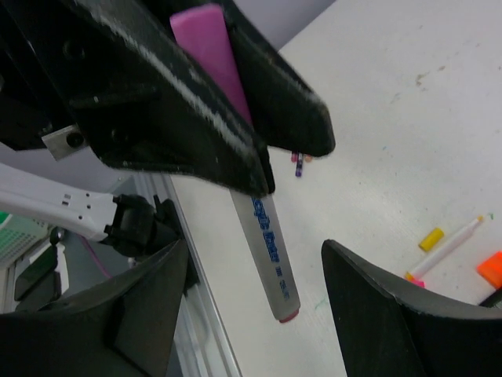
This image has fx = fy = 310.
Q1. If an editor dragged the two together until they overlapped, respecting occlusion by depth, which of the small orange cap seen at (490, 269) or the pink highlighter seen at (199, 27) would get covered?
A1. the small orange cap

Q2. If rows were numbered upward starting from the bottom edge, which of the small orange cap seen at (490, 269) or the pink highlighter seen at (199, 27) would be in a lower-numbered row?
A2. the small orange cap

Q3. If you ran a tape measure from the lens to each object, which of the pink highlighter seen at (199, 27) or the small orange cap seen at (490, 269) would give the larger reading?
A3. the small orange cap

